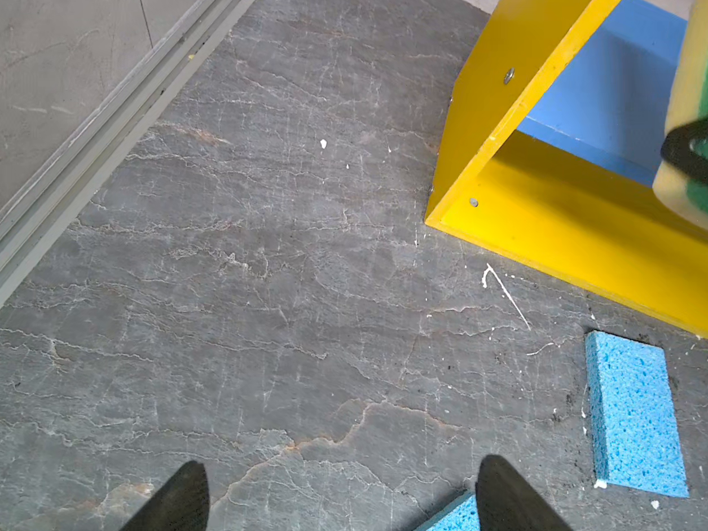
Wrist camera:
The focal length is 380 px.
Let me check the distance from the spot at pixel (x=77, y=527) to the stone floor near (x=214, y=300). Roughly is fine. ~16 centimeters
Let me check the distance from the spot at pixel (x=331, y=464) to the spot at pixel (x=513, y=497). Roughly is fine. ~22 centimeters
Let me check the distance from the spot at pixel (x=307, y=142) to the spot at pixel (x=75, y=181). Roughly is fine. ~21 centimeters
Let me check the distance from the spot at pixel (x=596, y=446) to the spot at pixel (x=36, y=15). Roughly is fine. ~57 centimeters
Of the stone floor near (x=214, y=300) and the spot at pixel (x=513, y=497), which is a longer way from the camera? the stone floor near (x=214, y=300)
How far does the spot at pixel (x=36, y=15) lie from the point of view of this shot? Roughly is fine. ~30 centimeters
